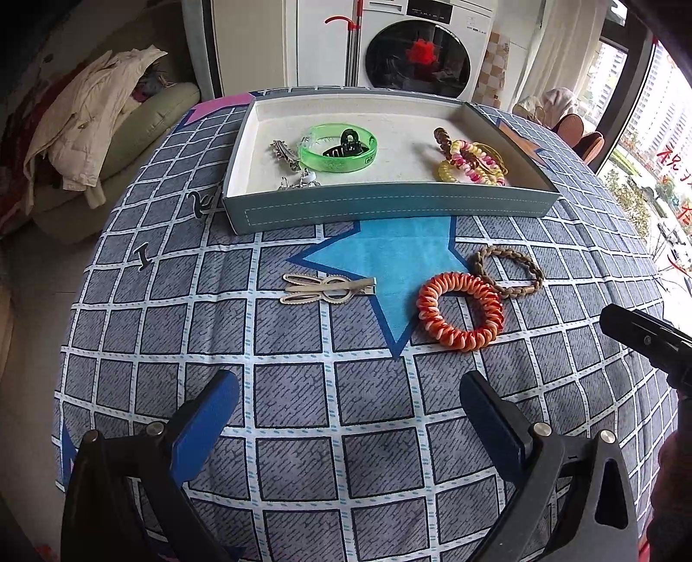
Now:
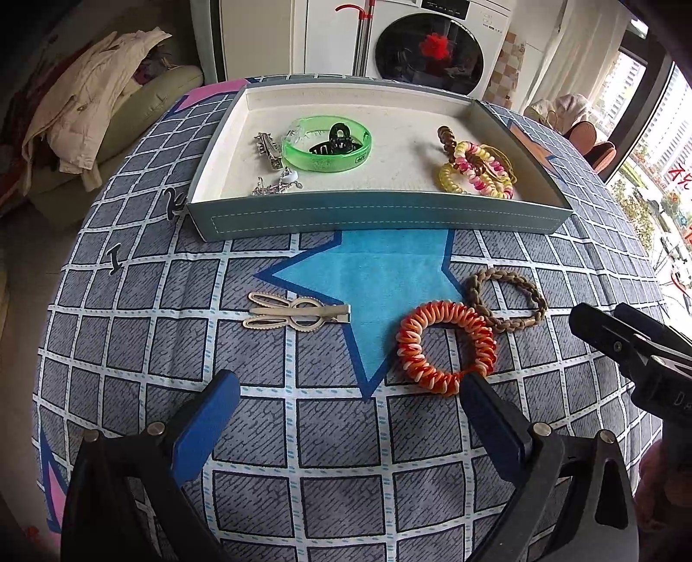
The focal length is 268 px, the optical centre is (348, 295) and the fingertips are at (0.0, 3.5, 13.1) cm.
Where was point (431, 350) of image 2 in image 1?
[447, 315]
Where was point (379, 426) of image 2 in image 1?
[410, 381]
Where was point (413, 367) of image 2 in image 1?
[434, 326]
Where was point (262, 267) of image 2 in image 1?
[293, 253]
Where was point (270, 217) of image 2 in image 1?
[299, 209]
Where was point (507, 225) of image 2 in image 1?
[501, 210]
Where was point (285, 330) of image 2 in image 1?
[319, 304]
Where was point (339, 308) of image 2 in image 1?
[366, 281]
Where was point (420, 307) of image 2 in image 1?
[434, 278]
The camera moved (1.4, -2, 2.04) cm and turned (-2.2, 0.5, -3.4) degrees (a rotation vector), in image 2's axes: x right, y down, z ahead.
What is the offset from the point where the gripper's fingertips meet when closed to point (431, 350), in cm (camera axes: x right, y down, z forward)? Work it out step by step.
Same point in image 1: (447, 315)
Lens distortion: small
Corrected for the turn = (447, 315) rotated by (2.2, -0.5, 3.4) degrees = (443, 310)
Parallax in y = 310 − 350 = -40 px
Pixels from centre = 310 − 295 = 15 px
Depth = (focal length × move down − pixels from centre × move ahead) / parallax = (268 × (-2) − 15 × 2.04) / (-40) = (-536 − 30.6) / (-40) = -566.6 / (-40) = 14.2 cm
Right of the camera ≈ 4.6 cm
Down from the camera ≈ 3.1 cm
From the fingertips = (right, down, depth) − fingertips = (4.6, 3.1, 14.2) − (0.0, 3.5, 13.1) = (4.6, -0.4, 1.1) cm
Between the fingers? maybe
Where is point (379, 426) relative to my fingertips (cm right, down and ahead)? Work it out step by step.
Same point in image 1: (410, 381)
Lens distortion: too large to triangulate
Depth by eye ≈ 11.5 cm
Right of the camera ≈ 1.4 cm
Down from the camera ≈ 6.2 cm
From the fingertips = (right, down, depth) − fingertips = (1.4, 6.2, 11.5) − (0.0, 3.5, 13.1) = (1.4, 2.7, -1.6) cm
Between the fingers? no
